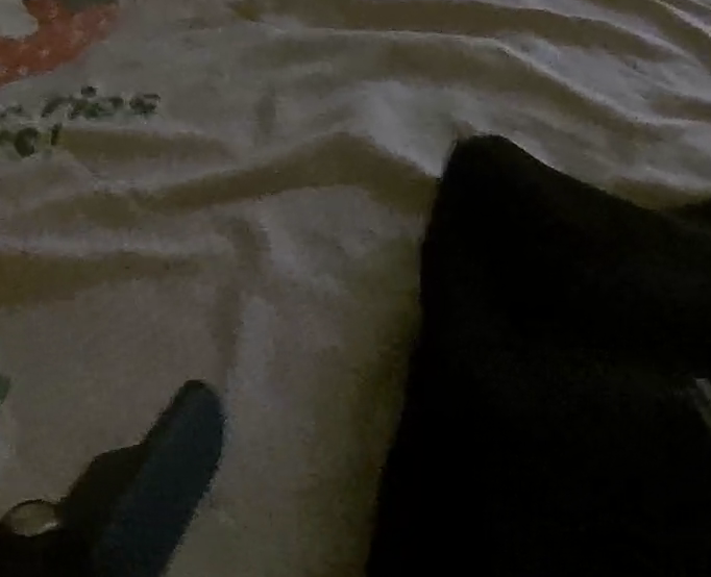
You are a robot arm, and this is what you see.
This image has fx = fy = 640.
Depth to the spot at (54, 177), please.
around 23.6 centimetres
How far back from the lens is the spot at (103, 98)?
around 26.9 centimetres
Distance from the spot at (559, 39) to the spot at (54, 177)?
around 25.1 centimetres
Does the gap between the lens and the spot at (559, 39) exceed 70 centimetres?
no
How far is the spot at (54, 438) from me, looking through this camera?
around 17.3 centimetres
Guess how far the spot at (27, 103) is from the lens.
around 26.9 centimetres
